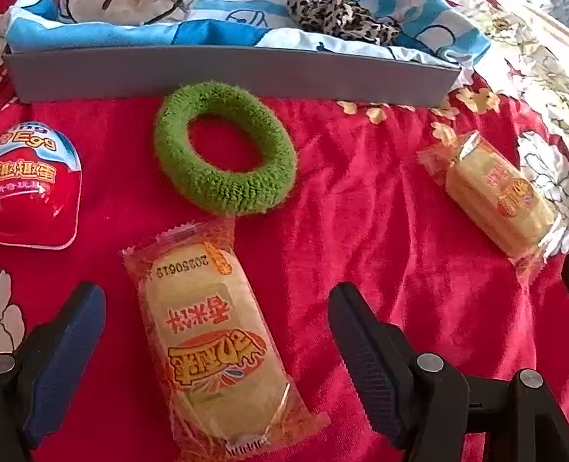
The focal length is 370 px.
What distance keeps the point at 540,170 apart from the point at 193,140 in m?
0.256

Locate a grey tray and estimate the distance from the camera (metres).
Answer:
[227,74], 0.199 metres

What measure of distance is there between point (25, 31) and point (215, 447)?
0.210 meters

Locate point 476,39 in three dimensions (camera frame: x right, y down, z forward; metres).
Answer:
(0.142, -0.127, 0.214)

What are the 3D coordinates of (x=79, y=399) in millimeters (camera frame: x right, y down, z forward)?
(-75, 68, 119)

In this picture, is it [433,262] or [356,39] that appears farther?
[356,39]

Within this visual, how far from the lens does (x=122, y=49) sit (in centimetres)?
16.6

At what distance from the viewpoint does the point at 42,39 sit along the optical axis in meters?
0.145

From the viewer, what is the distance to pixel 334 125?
21.5 centimetres

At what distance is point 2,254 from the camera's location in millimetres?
139

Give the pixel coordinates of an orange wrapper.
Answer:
[214,343]

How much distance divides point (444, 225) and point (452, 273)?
0.029 metres

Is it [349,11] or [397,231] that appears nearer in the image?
[397,231]

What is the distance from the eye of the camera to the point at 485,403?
0.073 m

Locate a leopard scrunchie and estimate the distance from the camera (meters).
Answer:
(338, 10), 0.215 meters

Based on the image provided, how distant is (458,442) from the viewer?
0.192ft

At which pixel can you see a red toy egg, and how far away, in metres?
[30, 185], 0.125 metres

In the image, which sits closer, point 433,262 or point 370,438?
point 370,438

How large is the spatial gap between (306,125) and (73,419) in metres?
0.190

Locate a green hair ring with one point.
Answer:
[224,155]

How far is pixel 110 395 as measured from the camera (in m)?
0.124

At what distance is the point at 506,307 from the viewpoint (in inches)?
7.00
